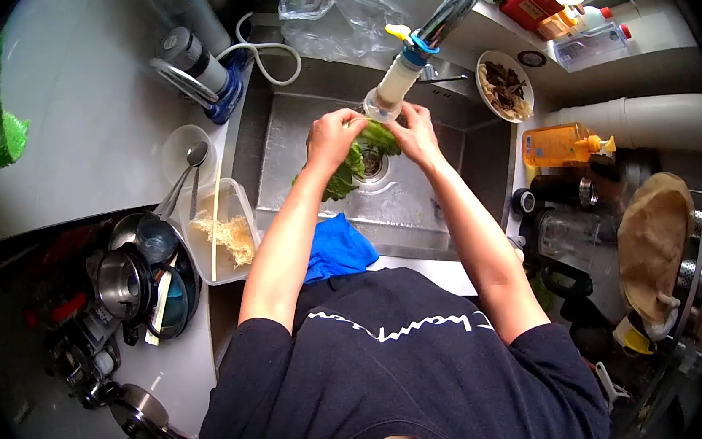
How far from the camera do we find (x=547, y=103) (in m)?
0.502

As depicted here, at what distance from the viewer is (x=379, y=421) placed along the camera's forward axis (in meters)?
0.136

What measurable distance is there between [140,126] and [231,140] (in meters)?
0.184

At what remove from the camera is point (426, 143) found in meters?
0.371

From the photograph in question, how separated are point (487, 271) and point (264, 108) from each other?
2.028ft

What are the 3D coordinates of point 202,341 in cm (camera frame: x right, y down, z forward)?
(-33.8, 27.6, 47.3)

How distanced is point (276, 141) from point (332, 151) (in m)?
0.348

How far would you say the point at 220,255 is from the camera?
1.528ft

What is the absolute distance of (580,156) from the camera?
37.5cm

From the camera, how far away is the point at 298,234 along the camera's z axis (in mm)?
336

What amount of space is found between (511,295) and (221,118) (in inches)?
21.25

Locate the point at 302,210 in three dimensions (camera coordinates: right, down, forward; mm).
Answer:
(-63, -12, 338)

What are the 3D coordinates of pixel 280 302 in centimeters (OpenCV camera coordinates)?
(-8.7, 10.2, 30.2)

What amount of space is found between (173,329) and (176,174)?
0.293m

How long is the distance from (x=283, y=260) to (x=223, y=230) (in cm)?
15.9

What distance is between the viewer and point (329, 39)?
39.4cm

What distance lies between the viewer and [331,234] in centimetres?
47.7

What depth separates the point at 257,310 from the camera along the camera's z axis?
0.278 meters
